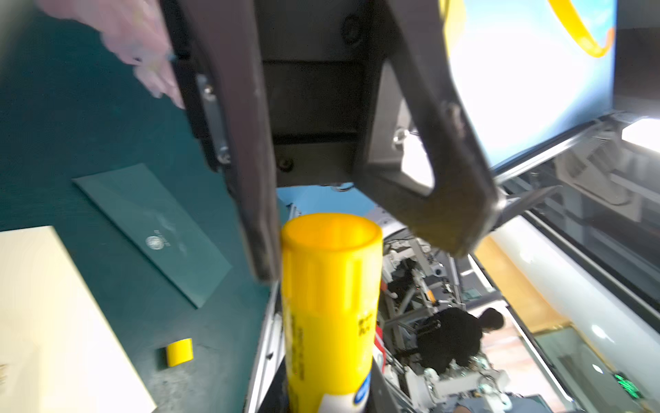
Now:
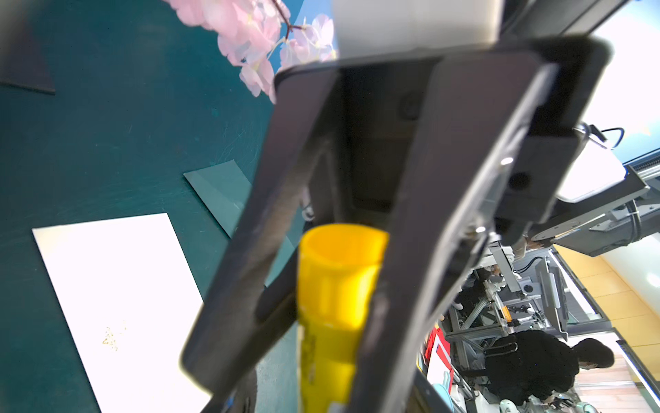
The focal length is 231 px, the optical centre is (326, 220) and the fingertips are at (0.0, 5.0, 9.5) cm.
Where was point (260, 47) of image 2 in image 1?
[155, 48]
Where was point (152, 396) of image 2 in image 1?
out of view
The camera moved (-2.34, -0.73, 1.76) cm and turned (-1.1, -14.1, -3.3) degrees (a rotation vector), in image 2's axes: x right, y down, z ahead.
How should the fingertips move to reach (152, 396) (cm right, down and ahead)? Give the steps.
Match in image 1: out of view, so can't triangulate
Estimated depth ≈ 21.7 cm
Right of the camera ≈ -16.4 cm
Down from the camera ≈ 15.5 cm
From the fingertips = (right, down, depth) - fingertips = (-16.4, 15.5, 21.7) - (0.0, 5.0, 9.5) = (-16.4, 10.5, 12.2) cm
Between the fingers? no
